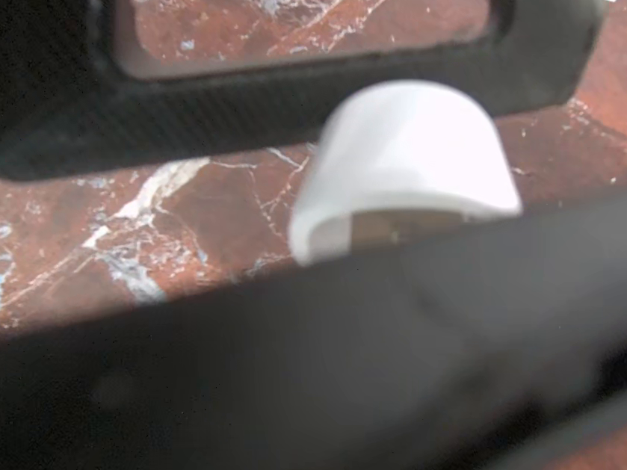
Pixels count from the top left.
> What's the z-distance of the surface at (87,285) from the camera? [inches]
Roughly 5.6 in from the viewpoint.
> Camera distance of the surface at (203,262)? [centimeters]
Estimated at 13.7 cm.
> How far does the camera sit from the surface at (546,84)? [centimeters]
Around 6.9 cm.
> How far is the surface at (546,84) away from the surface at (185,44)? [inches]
I'd say 5.2 in.
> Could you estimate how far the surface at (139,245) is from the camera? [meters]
The surface at (139,245) sits about 0.144 m away.
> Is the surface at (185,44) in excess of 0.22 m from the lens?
No.
